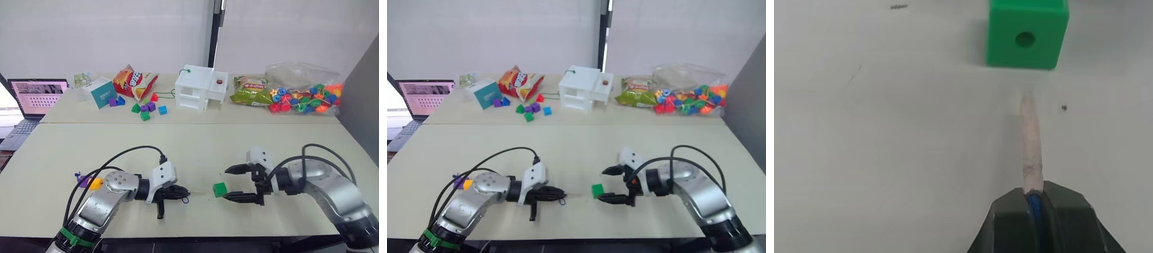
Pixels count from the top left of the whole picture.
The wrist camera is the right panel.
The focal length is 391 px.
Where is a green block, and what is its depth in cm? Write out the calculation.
Position in the image: (1025, 15)
Edges: (990, 13), (1069, 17)
Size in the image = √((1069 - 990)² + (17 - 13)²) = 79 px
Physical size ≈ 2.8 cm
Distance = focal length × physical size / size in the image = 391 × 2.8 / 79 = 13.9 cm
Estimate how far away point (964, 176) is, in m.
0.131
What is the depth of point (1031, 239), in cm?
6.9
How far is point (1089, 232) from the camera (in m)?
0.070
